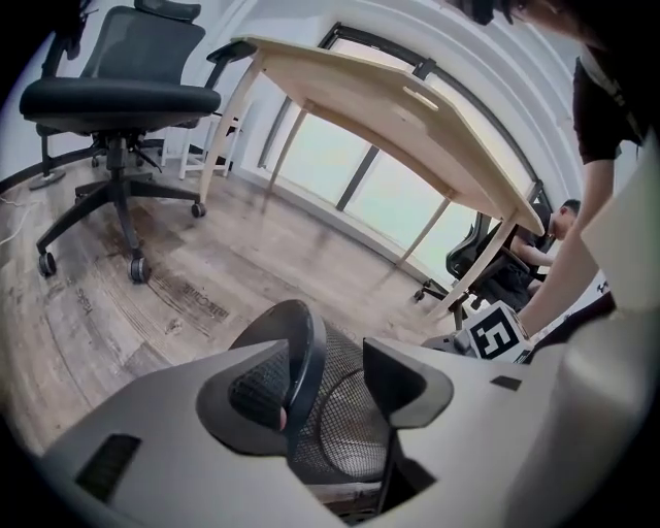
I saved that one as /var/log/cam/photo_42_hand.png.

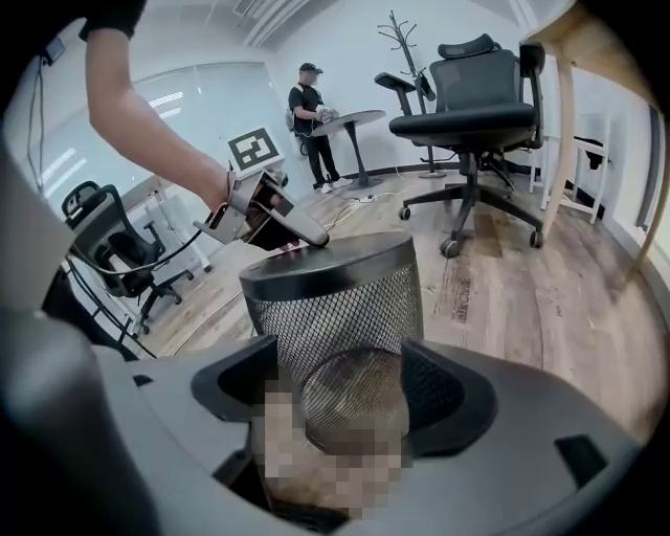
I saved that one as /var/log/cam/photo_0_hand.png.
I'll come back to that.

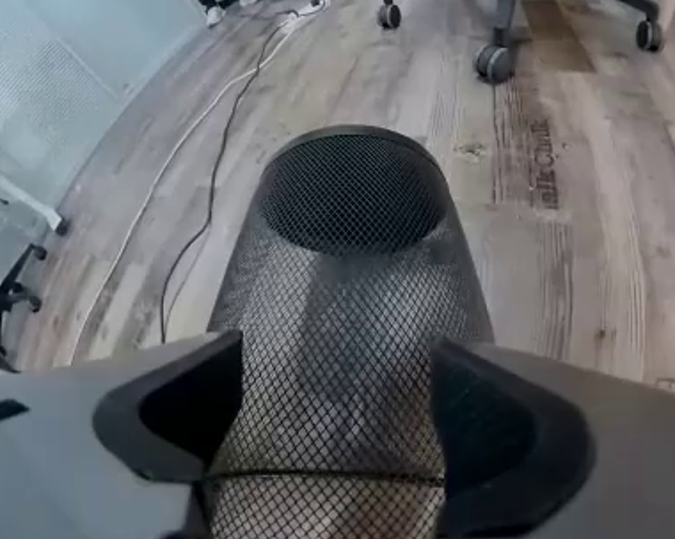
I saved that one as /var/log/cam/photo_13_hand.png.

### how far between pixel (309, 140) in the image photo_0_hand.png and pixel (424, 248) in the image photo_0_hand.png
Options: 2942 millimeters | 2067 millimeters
2067 millimeters

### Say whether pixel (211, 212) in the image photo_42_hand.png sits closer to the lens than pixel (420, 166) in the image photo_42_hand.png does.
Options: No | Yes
Yes

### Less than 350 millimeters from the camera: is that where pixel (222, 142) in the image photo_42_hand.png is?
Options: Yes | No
No

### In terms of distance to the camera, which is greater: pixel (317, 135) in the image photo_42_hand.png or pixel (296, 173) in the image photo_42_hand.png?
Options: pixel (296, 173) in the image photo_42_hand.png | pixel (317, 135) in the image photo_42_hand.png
pixel (296, 173) in the image photo_42_hand.png

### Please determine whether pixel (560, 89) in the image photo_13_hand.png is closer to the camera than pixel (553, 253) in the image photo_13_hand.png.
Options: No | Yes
No

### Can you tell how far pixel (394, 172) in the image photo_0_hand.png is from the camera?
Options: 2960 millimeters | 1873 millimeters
1873 millimeters

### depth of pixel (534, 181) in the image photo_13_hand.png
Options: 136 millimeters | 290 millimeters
290 millimeters

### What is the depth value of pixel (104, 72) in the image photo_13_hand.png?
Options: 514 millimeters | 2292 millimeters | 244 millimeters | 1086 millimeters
1086 millimeters

